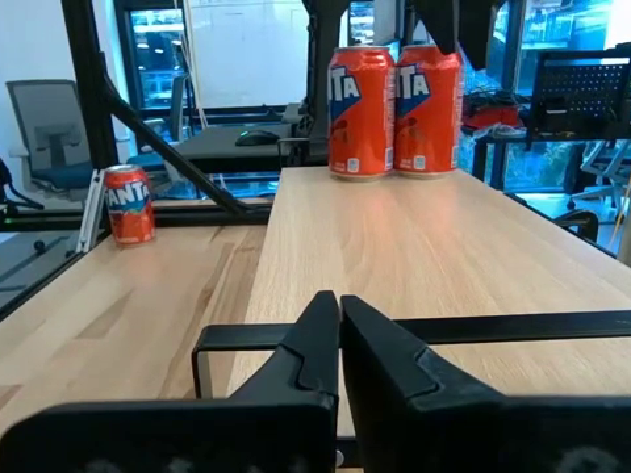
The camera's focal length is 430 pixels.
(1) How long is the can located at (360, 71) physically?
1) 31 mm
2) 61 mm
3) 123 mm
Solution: 3
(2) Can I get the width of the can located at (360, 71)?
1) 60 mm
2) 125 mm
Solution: 1
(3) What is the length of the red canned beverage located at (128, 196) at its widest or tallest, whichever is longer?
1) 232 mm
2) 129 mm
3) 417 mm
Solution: 2
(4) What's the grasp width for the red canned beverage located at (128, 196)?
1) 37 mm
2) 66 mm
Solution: 2
